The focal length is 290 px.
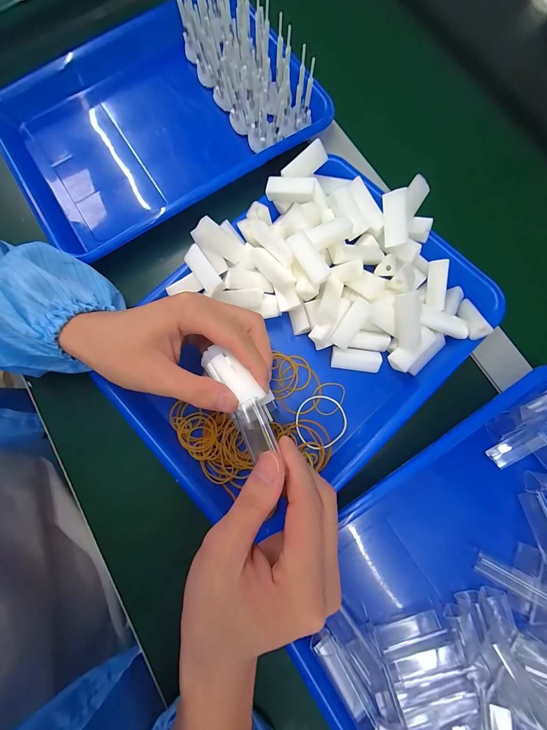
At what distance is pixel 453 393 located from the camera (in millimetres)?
296

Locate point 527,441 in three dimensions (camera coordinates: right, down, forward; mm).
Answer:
(221, 67, 256)

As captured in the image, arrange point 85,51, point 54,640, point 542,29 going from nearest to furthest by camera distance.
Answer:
1. point 54,640
2. point 85,51
3. point 542,29

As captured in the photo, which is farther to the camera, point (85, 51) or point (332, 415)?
point (85, 51)

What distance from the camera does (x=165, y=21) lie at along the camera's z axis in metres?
0.339

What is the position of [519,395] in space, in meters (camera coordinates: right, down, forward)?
(0.214, 0.026, 0.255)

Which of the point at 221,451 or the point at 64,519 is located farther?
the point at 64,519

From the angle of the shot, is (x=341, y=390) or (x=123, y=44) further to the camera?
(x=123, y=44)

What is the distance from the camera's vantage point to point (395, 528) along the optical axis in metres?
0.265

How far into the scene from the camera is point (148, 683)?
25.9 cm

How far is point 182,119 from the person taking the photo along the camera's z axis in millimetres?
360

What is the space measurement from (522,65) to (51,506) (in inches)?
83.13

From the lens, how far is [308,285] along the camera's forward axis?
25.9cm

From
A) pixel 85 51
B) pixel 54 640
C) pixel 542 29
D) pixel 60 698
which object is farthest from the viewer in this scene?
pixel 542 29

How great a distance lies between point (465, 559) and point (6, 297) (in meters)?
0.420

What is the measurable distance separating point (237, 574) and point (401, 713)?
0.626 ft

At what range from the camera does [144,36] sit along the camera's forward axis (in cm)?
34.6

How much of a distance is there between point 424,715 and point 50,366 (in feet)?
1.299

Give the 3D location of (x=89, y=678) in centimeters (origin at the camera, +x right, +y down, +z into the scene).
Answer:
(-13.8, 23.4, 22.0)

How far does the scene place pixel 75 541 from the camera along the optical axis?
345mm

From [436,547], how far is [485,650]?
67 millimetres

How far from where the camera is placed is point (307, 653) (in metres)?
0.228

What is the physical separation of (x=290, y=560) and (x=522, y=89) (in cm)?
204.0
